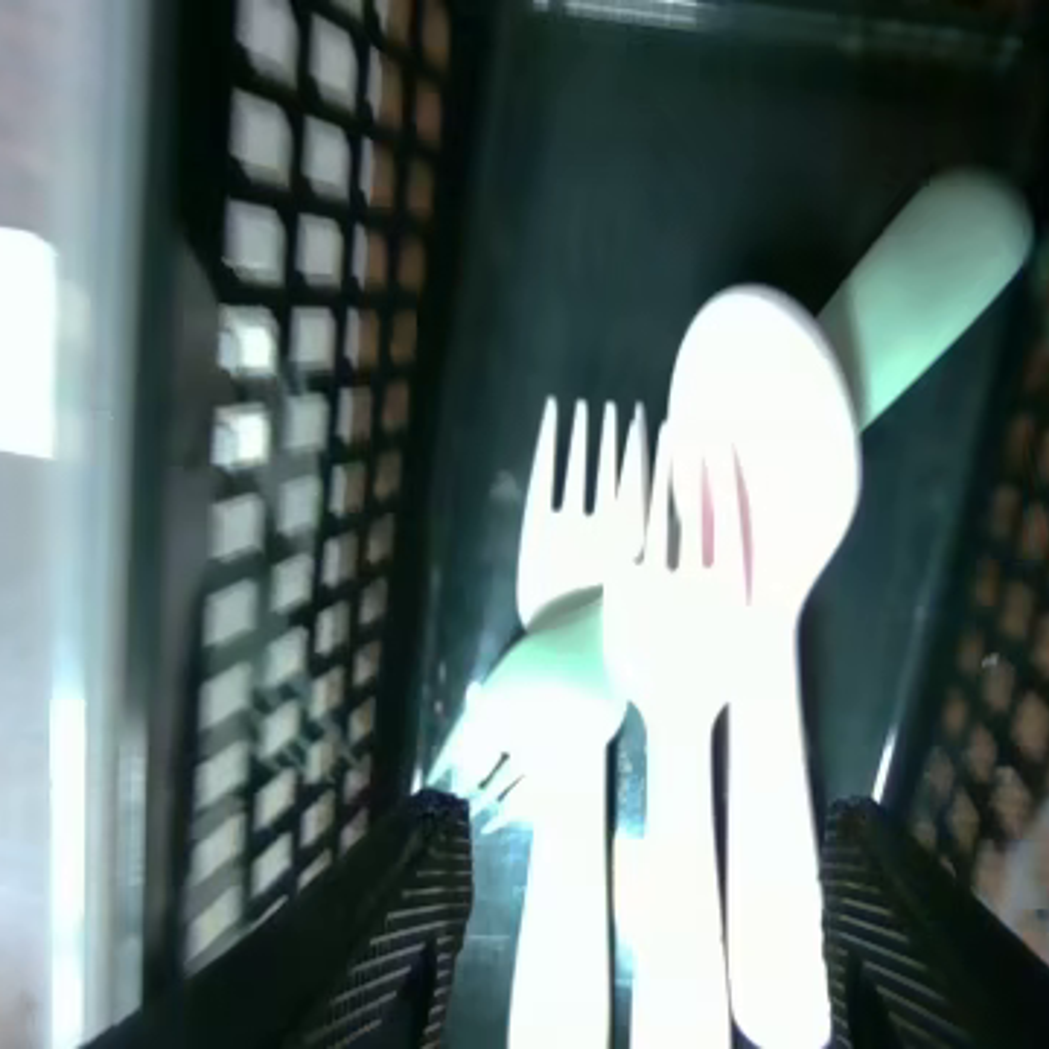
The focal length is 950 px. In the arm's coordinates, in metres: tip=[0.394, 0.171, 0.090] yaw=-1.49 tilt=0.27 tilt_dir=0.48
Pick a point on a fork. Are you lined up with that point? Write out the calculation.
Fork: pixel (665, 689)
Going straight down, the gripper lands at: (684, 650)
Gap right in the image: about -0.004 m
Gap up in the image: about -0.007 m
Image right, in the arm's axes = (cos(yaw), sin(yaw)) = (cos(-1.49), sin(-1.49)) = (0.081, -0.997)
Image up, in the arm's axes = (-sin(yaw), cos(yaw)) = (0.997, 0.081)
Move = gap right * image right + gap up * image up = -0.004 * (0.081, -0.997) + (-0.007) * (0.997, 0.081) = (-0.007, 0.003) m
Goal = tip + move = (0.394, 0.171) + (-0.007, 0.003) = (0.387, 0.174) m
Distance to move = sqrt((-0.007)^2 + 0.003^2) = 0.008 m
Lined up (within 0.02 m)? 0.008 < 0.02, so yes
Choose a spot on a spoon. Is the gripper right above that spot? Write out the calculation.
Spoon: pixel (756, 389)
Going straight down, the gripper lands at: (684, 650)
Gap right in the image: about 0.011 m
Gap up in the image: about 0.044 m
Image right, in the arm's axes = (cos(yaw), sin(yaw)) = (cos(-1.49), sin(-1.49)) = (0.081, -0.997)
Image up, in the arm's axes = (-sin(yaw), cos(yaw)) = (0.997, 0.081)
Move = gap right * image right + gap up * image up = 0.011 * (0.081, -0.997) + 0.044 * (0.997, 0.081) = (0.045, -0.007) m
Goal = tip + move = (0.394, 0.171) + (0.045, -0.007) = (0.439, 0.164) m
Distance to move = sqrt(0.045^2 + (-0.007)^2) = 0.046 m
Lined up (within 0.02 m)? 0.046 >= 0.02, so no
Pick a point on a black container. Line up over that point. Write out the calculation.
Black container: pixel (523, 170)
Going straight down, the gripper lands at: (684, 650)
Gap right in the image: about -0.032 m
Gap up in the image: about 0.083 m
Image right, in the arm's axes = (cos(yaw), sin(yaw)) = (cos(-1.49), sin(-1.49)) = (0.081, -0.997)
Image up, in the arm's axes = (-sin(yaw), cos(yaw)) = (0.997, 0.081)
Move = gap right * image right + gap up * image up = -0.032 * (0.081, -0.997) + 0.083 * (0.997, 0.081) = (0.080, 0.039) m
Goal = tip + move = (0.394, 0.171) + (0.080, 0.039) = (0.474, 0.210) m
Distance to move = sqrt(0.080^2 + 0.039^2) = 0.089 m
Lined up to begin with (within 0.02 m)? 0.089 >= 0.02, so no
